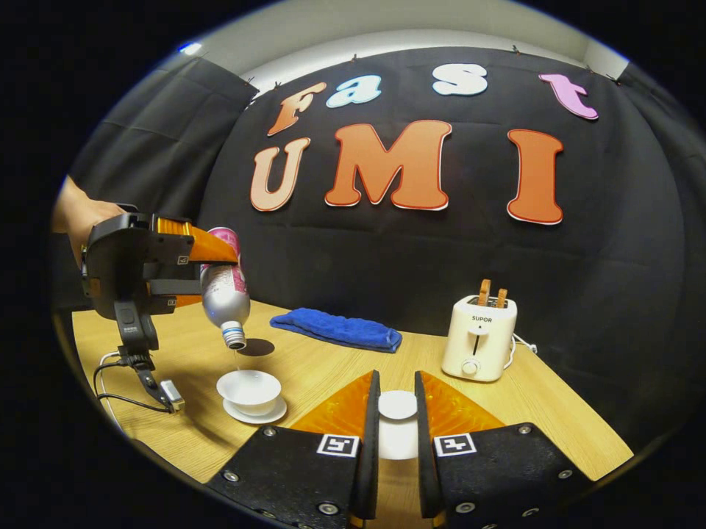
What's the camera's distance to the pale wooden worktop seen at (333,375) (cm)? Round it. Return JSON.
Answer:
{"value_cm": 41}
What's the distance to the cream toaster seen at (479,338) from the camera position (cm)? Round it. Return JSON.
Answer:
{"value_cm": 34}
Let me know how far beyond the small white porcelain teacup seen at (249,388) the dark round coaster seen at (257,347) sits along the viewing direction. In cm, please. Round it. Return JSON.
Answer:
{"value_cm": 25}
